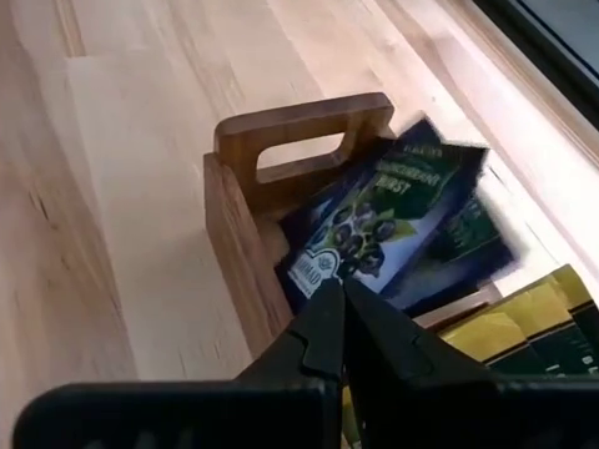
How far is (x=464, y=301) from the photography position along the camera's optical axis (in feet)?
0.432

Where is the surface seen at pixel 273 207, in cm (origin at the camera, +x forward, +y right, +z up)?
(17.4, -1.1, 0.7)

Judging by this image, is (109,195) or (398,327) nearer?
(398,327)

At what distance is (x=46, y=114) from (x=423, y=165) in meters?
0.183

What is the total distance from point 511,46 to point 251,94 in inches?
8.73

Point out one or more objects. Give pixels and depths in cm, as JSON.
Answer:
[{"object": "wooden tray", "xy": [275, 142], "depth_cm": 14.3}, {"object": "dark blue-black tea sachet", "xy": [382, 218], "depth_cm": 13.3}]

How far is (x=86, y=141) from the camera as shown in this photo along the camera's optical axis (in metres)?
0.198

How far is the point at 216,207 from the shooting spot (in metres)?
0.150

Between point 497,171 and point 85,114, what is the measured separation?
230 millimetres

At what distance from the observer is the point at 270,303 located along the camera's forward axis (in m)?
0.122

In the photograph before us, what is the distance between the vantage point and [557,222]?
8.90 inches

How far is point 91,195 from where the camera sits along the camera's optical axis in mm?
183

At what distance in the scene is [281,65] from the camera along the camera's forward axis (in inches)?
9.99

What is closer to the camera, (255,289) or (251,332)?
(255,289)

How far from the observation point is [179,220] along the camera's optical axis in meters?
0.184

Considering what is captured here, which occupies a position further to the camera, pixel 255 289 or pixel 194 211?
pixel 194 211

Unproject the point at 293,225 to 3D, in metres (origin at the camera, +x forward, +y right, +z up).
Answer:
(0.151, -0.002, 0.000)
